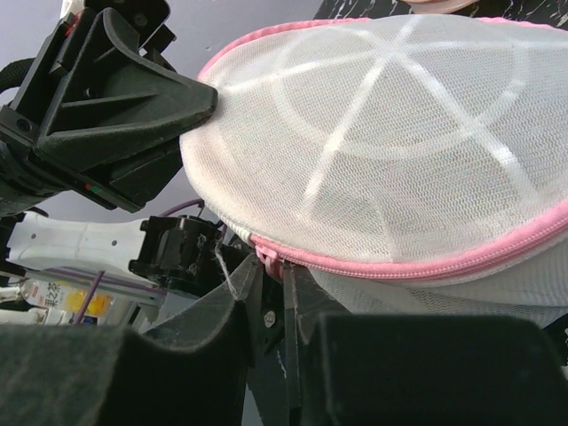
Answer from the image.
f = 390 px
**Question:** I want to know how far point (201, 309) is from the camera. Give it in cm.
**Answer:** 9.0 cm

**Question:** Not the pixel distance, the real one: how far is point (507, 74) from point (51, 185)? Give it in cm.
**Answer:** 23.8 cm

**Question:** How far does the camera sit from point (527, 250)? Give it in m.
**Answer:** 0.114 m

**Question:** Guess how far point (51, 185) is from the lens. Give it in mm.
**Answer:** 228 mm

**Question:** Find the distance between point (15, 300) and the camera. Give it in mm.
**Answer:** 923 mm

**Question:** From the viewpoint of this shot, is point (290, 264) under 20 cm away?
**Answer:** yep

